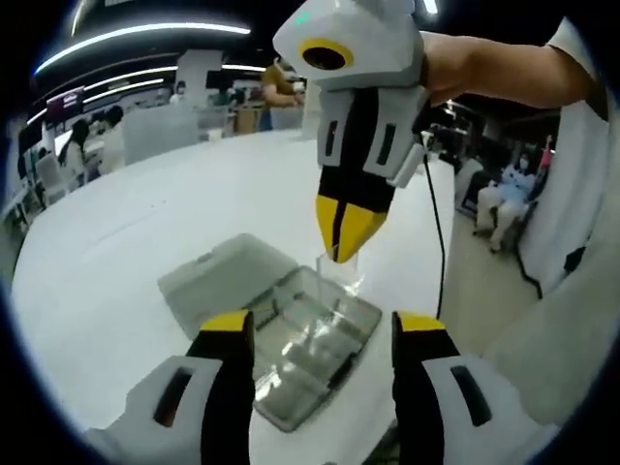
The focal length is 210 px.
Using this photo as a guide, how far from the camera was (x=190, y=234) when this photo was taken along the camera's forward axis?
0.334m

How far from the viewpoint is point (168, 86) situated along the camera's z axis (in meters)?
2.401

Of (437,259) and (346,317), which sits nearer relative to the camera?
(346,317)

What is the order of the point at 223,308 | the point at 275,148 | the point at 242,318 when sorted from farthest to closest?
the point at 275,148 → the point at 223,308 → the point at 242,318

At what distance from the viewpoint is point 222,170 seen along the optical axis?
606mm

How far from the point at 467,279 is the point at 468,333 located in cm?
60.6

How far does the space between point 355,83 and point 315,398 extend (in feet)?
0.897

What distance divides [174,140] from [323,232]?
1149mm

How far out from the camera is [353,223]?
133 millimetres

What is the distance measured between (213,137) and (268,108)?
659 millimetres

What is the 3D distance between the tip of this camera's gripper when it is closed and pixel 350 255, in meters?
0.043

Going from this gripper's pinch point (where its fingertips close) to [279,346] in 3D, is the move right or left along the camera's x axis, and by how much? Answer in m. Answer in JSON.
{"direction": "left", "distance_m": 0.043}

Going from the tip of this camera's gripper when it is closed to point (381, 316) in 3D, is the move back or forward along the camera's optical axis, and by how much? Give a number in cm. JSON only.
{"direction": "forward", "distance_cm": 7.8}

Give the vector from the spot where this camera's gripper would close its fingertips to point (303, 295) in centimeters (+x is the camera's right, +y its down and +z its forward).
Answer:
(-1.8, 4.5, 14.3)

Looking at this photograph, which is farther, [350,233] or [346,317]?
[346,317]

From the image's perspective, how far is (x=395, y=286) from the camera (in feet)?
0.985

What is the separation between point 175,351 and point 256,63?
4964 mm

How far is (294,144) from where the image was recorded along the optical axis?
98.7 centimetres

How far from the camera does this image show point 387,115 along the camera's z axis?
10.8cm

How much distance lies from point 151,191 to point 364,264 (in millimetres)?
601

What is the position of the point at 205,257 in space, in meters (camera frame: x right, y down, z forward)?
(-0.163, 0.046, 0.262)

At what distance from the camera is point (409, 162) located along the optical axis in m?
0.108

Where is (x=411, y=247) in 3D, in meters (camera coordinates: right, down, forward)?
(0.188, 0.046, 0.390)

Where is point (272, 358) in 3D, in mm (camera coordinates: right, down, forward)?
(-51, 147, 188)

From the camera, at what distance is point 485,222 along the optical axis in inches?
76.50

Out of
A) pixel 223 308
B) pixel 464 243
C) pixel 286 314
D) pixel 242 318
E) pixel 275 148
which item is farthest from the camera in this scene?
pixel 464 243

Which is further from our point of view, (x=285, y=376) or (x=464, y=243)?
(x=464, y=243)
